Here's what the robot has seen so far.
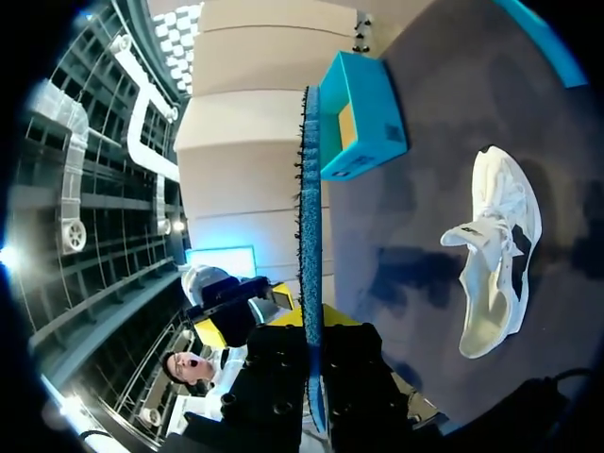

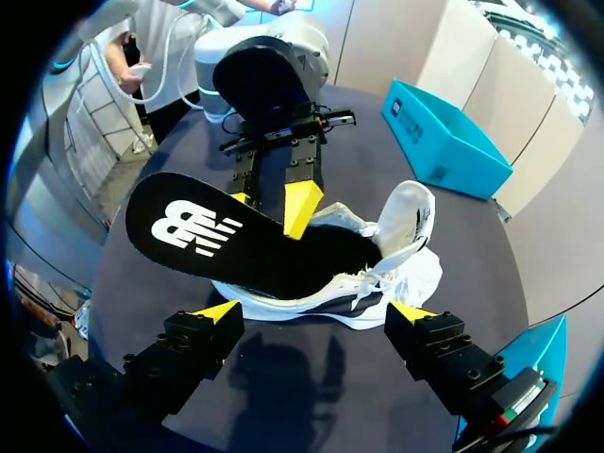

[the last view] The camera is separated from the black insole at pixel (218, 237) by 0.10 meters.
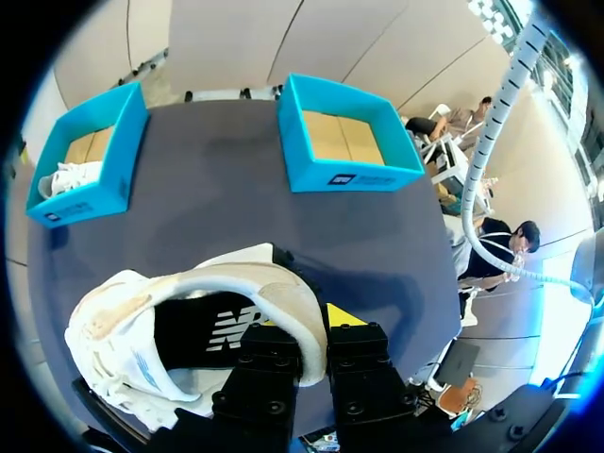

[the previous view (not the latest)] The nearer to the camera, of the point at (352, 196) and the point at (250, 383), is the point at (250, 383).
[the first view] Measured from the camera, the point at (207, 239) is 1.78 meters away.
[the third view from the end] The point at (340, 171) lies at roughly 0.60 meters from the camera.
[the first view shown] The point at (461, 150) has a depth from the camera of 0.26 meters.
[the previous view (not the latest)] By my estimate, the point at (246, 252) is 0.12 meters from the camera.
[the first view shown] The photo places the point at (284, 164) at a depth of 1.69 meters.
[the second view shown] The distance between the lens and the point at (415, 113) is 0.38 meters.
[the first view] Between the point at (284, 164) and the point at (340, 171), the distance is 1.22 meters.
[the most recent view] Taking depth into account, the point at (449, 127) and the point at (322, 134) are 1.91 meters apart.
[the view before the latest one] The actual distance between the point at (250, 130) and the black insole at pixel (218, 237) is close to 0.11 meters.
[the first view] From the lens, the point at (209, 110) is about 1.46 meters away.
